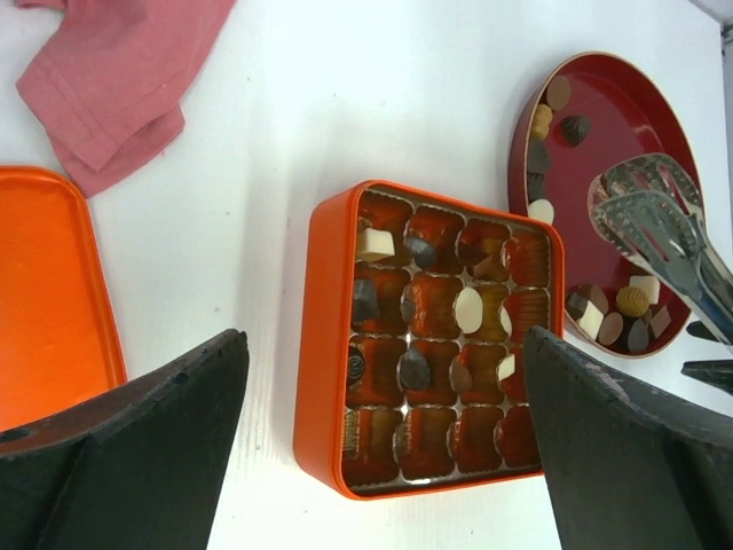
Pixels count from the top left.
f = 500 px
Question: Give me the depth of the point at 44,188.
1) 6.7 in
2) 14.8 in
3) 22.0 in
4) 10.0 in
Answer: 4

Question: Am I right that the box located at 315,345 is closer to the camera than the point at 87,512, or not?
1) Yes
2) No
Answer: 2

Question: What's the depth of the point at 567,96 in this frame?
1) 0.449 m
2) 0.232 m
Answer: 1

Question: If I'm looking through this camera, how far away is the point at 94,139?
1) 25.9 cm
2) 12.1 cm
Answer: 1

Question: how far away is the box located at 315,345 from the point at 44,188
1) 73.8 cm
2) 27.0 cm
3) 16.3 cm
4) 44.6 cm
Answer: 3

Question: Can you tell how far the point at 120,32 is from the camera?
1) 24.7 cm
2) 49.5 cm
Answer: 1

